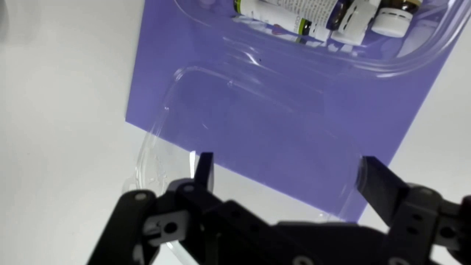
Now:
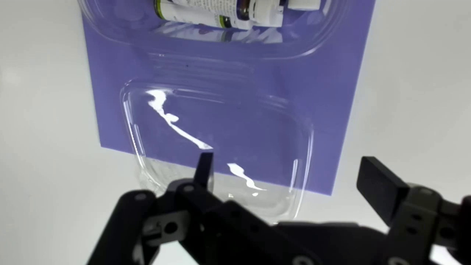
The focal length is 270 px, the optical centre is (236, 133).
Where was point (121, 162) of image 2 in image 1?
[143, 142]
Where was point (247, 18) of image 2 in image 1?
[335, 28]
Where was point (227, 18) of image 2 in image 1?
[307, 25]
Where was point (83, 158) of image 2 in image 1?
[103, 129]
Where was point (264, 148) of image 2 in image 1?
[301, 162]
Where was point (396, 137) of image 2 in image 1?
[444, 181]
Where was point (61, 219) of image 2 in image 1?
[56, 187]
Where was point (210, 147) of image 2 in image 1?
[245, 148]
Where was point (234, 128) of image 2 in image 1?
[277, 135]
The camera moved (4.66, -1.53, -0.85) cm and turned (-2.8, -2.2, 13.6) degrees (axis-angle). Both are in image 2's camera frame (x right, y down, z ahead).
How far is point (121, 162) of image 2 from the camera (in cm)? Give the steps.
In image 1: (143, 142)
Lens distortion: small
With the camera's turn undone = (143, 142) rotated by (2.8, 2.2, -13.6) degrees = (158, 149)
Shift in x = 158 − 121 = 37 px
Pixels from centre = 158 − 236 = -78 px
Depth = (focal length × move right − pixels from centre × move ahead) / shift = (270 × 4.66 − (-78) × (-0.85)) / 37 = (1258.2 − 66.3) / 37 = 1191.9 / 37 = 32.2 cm
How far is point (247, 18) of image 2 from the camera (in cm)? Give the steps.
In image 1: (335, 28)
Lens distortion: small
With the camera's turn undone = (335, 28) rotated by (2.8, 2.2, -13.6) degrees = (319, -11)
Shift in x = 319 − 247 = 72 px
Pixels from centre = 319 − 236 = 83 px
Depth = (focal length × move right − pixels from centre × move ahead) / shift = (270 × 4.66 − 83 × (-0.85)) / 72 = (1258.2 − (-70.55)) / 72 = 1328.75 / 72 = 18.5 cm
